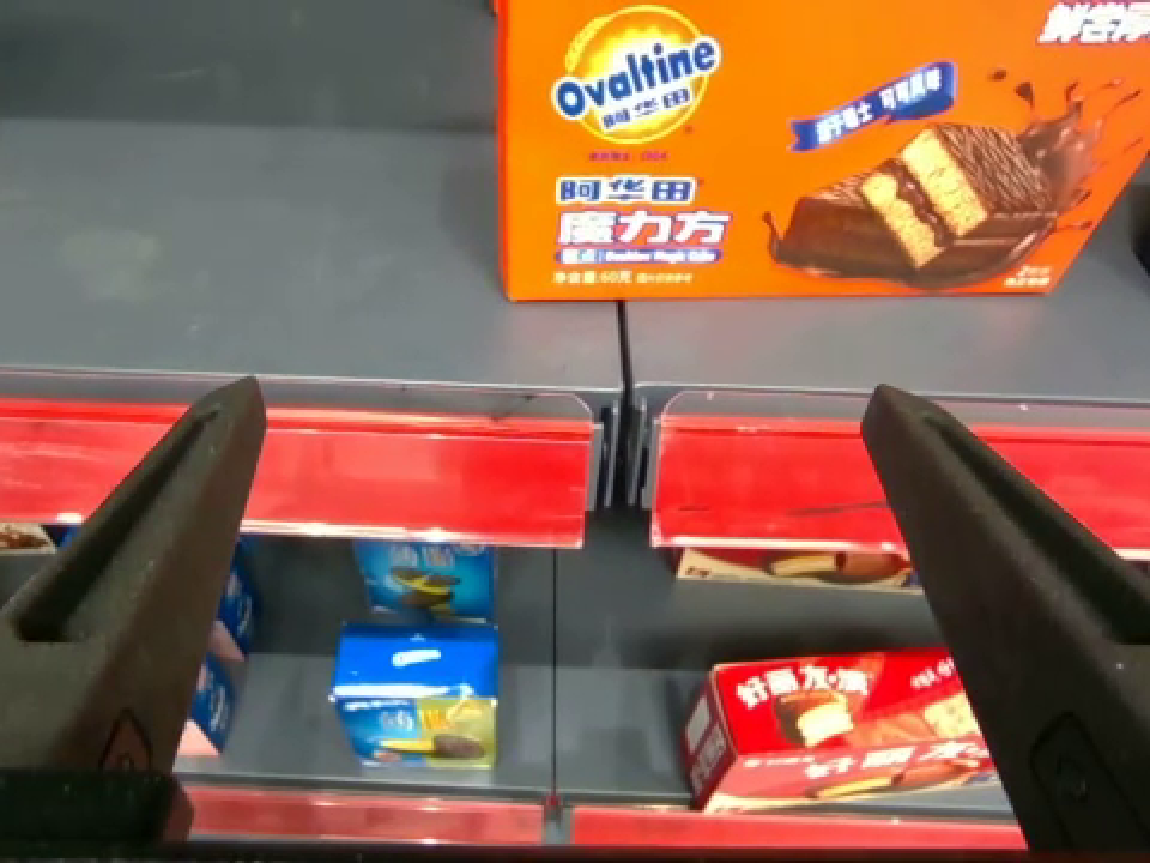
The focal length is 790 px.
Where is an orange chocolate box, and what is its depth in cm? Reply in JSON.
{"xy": [832, 145], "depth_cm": 22.9}
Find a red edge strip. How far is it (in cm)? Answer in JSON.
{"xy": [398, 456], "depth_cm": 23.8}
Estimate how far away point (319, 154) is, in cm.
31.6
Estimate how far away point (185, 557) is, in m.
0.093
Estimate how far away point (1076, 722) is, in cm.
7.7
